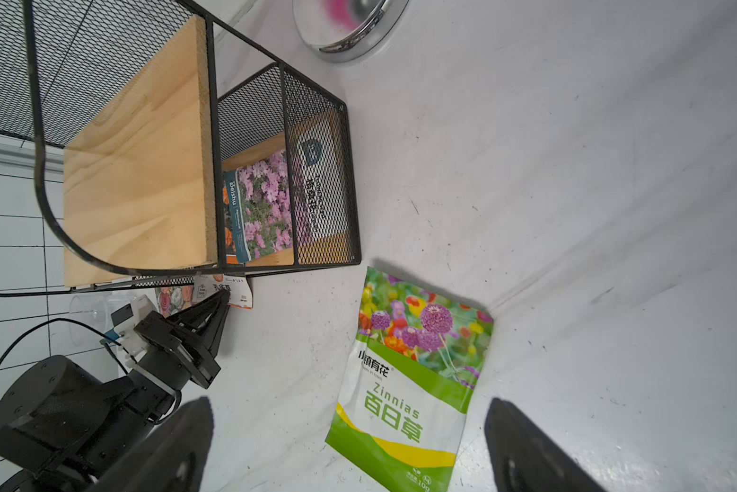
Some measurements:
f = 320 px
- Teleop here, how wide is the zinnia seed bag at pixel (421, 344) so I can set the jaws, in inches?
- ~4.6 in.
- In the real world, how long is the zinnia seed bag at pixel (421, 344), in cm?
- ~17.5 cm.
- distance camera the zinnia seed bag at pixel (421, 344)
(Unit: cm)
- ~27.8 cm.
